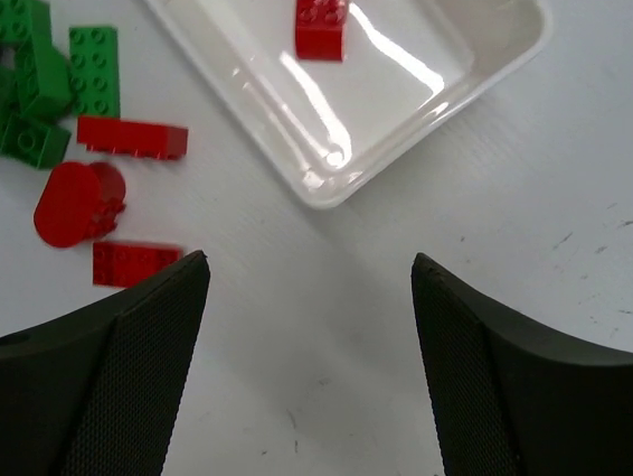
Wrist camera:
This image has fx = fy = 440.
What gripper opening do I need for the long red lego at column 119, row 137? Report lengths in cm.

~2.1 centimeters.

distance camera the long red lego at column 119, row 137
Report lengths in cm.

~28.5 centimeters.

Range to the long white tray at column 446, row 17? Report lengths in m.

~0.280 meters.

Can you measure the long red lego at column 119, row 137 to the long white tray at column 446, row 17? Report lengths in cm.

~22.6 centimeters.

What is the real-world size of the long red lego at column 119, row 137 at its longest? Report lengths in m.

~0.069 meters.

